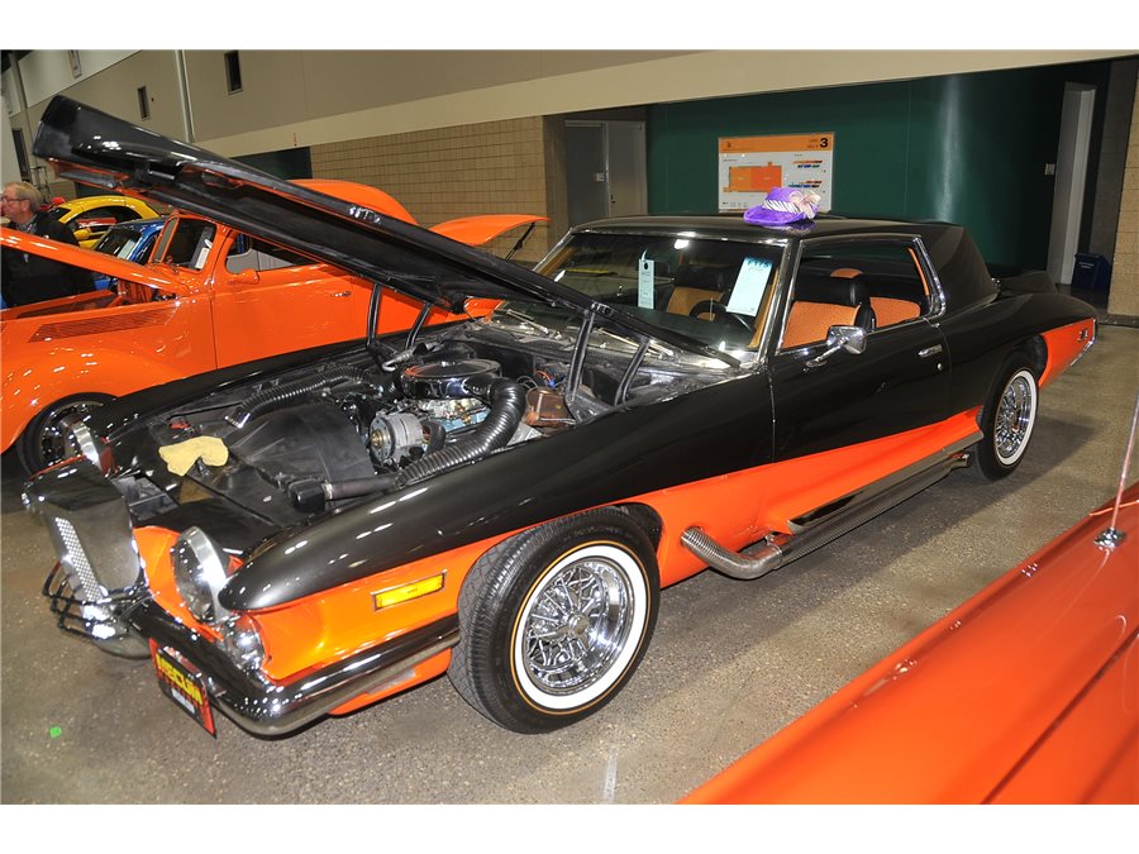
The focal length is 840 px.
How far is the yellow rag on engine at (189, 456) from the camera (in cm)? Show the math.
Edge pixels: (164, 462), (227, 447)
True size ≈ 22.4 cm
Apparent size = sqrt((227 - 164)^2 + (462 - 447)^2) = 65 px
Depth = focal length * true size / apparent size = 840 * 22.4 / 65 = 289.5 cm
